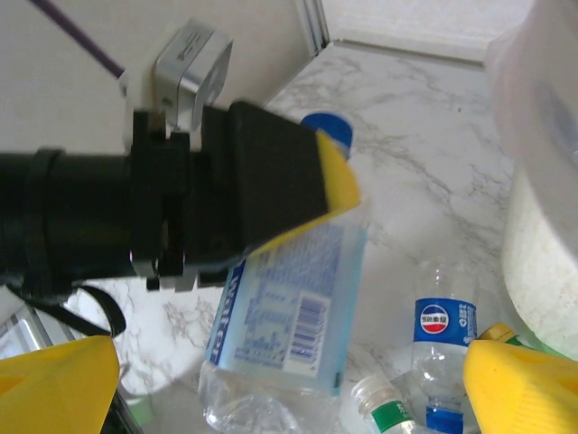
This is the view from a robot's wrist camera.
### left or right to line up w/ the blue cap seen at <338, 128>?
right

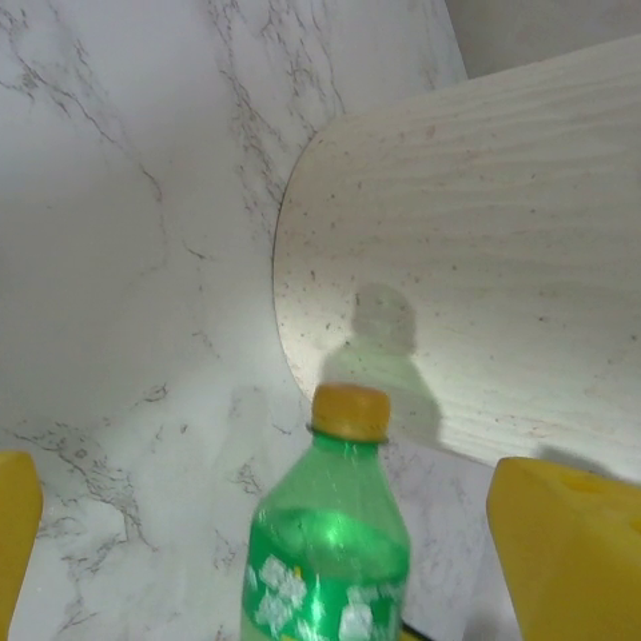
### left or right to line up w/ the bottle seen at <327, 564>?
right

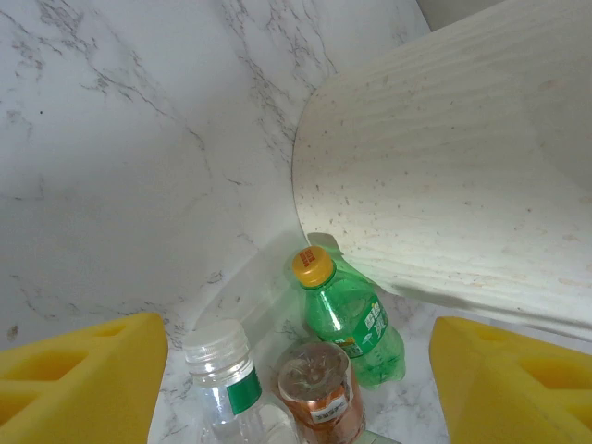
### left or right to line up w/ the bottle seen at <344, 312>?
right

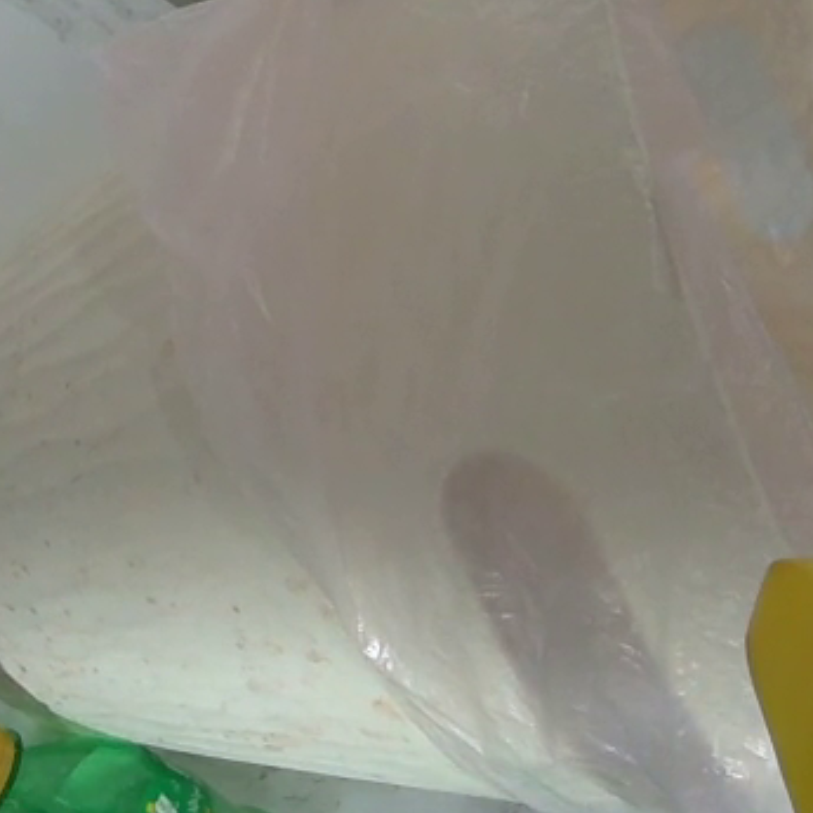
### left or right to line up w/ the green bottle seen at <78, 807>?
left

